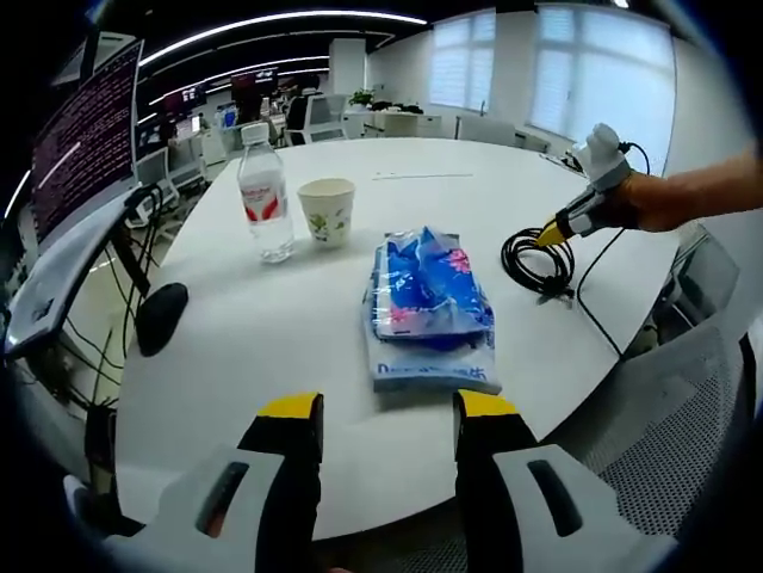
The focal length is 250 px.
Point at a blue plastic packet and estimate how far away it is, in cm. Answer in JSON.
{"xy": [426, 308], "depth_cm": 22.1}
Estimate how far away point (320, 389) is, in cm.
18.6
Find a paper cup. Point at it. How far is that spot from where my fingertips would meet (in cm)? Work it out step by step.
Where the fingertips would meet: pixel (383, 382), depth: about 12.4 cm
Paper cup: pixel (327, 211), depth: about 28.9 cm
Ahead = object depth - fingertip depth = 28.9 - 12.4 = 16.5 cm
Right of the fingertips: about -7.1 cm
Down from the fingertips: about -13.8 cm
Distance = sqrt(ahead^2 + right^2 + down^2) = sqrt(16.5^2 + (-7.1)^2 + (-13.8)^2) = 22.7 cm
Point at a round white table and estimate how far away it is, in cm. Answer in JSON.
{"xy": [239, 346], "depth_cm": 20.8}
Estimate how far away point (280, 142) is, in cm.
210.5
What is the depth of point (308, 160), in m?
0.704
